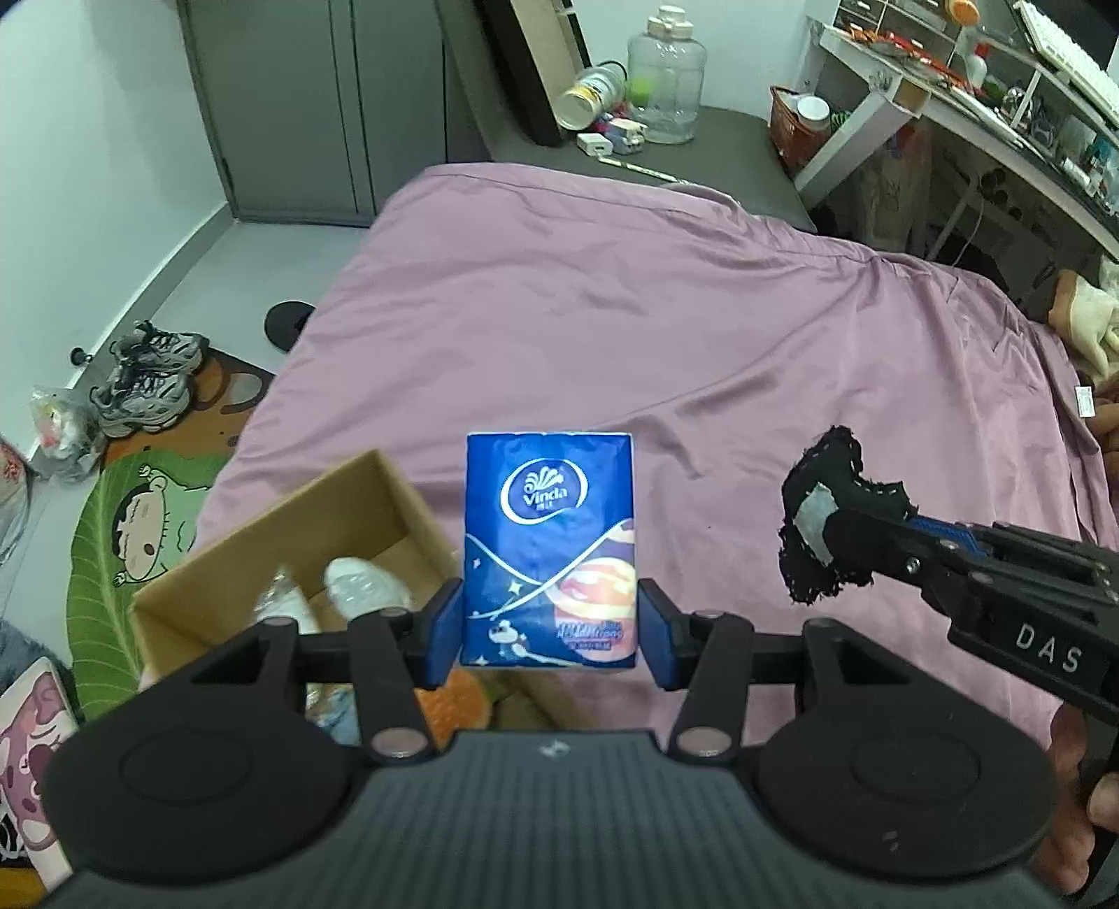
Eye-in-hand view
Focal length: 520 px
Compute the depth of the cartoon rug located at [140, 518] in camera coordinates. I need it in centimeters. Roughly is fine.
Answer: Approximately 76 cm
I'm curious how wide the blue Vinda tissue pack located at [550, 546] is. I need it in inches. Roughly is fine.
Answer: Approximately 2 in
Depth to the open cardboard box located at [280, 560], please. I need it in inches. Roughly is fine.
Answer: Approximately 10 in
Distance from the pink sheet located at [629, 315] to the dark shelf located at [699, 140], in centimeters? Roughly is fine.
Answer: Approximately 53 cm
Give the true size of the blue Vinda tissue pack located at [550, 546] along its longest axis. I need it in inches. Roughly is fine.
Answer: Approximately 3 in
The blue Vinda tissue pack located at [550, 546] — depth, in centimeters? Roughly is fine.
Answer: Approximately 15 cm
